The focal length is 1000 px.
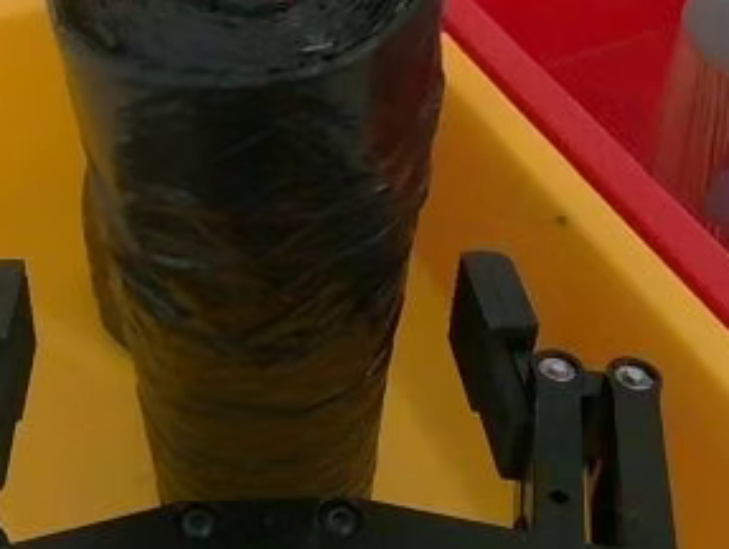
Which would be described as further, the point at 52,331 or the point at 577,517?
the point at 52,331

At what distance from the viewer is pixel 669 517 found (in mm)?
140

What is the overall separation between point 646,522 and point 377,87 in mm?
70

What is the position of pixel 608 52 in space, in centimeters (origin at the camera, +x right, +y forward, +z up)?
(8.6, 37.0, 8.1)

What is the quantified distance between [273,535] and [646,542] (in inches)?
1.95

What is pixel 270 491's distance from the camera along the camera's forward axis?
0.565ft

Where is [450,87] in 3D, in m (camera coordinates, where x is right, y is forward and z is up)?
(0.021, 0.255, 0.048)

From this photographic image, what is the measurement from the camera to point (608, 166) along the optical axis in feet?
0.772

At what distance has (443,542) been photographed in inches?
4.70

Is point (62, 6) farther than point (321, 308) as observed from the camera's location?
No

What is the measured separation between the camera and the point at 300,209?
0.116 m

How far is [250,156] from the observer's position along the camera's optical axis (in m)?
0.107

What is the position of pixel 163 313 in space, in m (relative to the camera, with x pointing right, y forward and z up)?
(-0.027, 0.135, -0.005)

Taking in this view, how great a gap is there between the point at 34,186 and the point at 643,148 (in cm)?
20.1

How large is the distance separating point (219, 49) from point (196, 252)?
1.12 inches

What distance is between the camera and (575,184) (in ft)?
0.756

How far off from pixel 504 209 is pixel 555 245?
0.021m

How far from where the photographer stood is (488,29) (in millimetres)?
269

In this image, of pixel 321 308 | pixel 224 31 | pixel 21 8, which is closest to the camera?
pixel 224 31

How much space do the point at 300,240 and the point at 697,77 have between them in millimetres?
193

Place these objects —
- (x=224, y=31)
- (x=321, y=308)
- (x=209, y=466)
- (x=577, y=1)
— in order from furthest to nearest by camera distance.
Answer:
(x=577, y=1)
(x=209, y=466)
(x=321, y=308)
(x=224, y=31)

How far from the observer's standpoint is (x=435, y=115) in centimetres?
12.6
